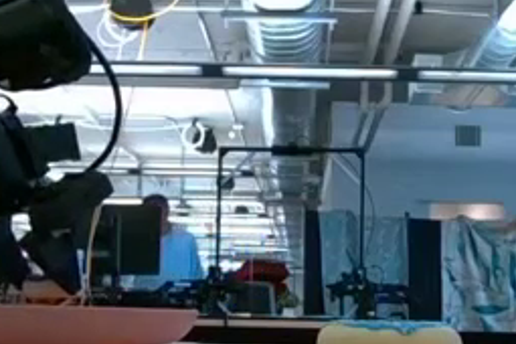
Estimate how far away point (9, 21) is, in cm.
45.6
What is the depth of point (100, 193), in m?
0.472
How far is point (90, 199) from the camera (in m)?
0.463
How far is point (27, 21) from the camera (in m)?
0.459
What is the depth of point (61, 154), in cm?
53.0
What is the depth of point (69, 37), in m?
0.473
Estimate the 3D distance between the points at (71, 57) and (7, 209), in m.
0.122
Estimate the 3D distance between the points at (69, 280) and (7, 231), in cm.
7.3
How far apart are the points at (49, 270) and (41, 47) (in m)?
0.164
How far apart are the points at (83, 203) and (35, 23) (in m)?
0.131
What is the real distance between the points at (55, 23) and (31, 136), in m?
0.090
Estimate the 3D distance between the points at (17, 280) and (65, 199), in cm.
14.1
